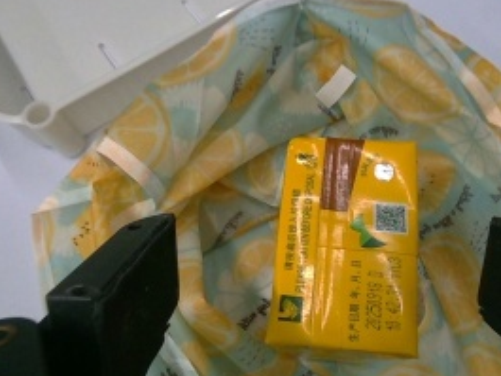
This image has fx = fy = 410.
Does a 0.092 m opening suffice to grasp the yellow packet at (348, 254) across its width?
Yep.
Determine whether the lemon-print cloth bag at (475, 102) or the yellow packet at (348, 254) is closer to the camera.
yellow packet
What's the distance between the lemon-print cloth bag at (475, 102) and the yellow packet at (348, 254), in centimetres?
14.7
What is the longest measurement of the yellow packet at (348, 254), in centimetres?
6.2
